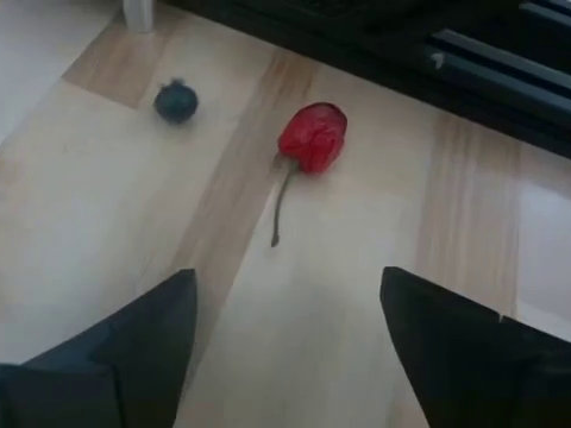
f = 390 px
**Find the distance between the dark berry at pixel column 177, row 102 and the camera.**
Looks like 5.0in.

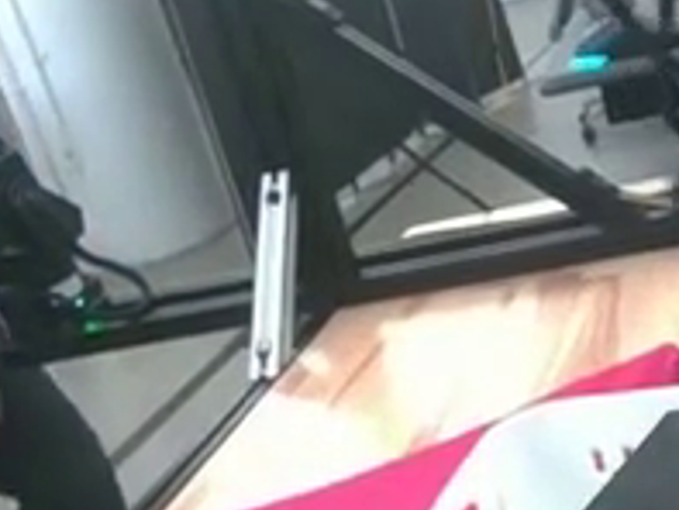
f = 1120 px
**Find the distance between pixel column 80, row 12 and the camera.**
Looks like 146.4in.

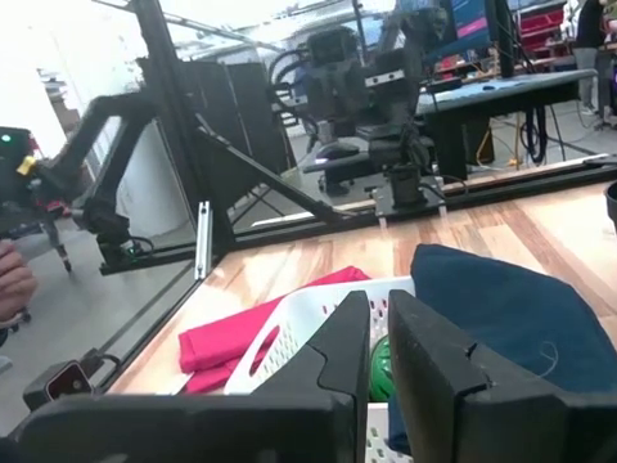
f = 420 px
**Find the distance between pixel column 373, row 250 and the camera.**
Looks like 25.5in.

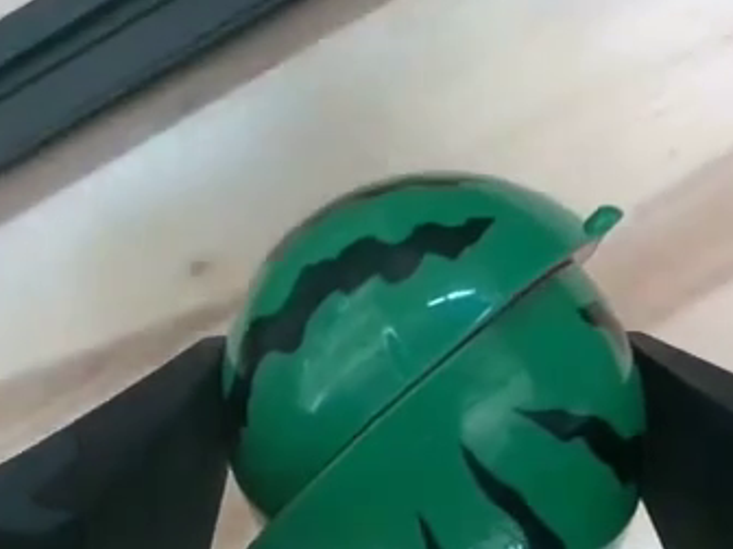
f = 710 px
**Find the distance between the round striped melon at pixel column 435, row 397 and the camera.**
Looks like 3.2in.

